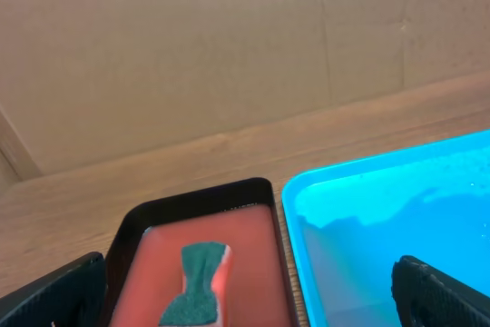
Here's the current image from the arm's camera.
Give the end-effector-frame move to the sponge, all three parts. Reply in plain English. Head 1.7 in left, 5.3 in down and 3.5 in forward.
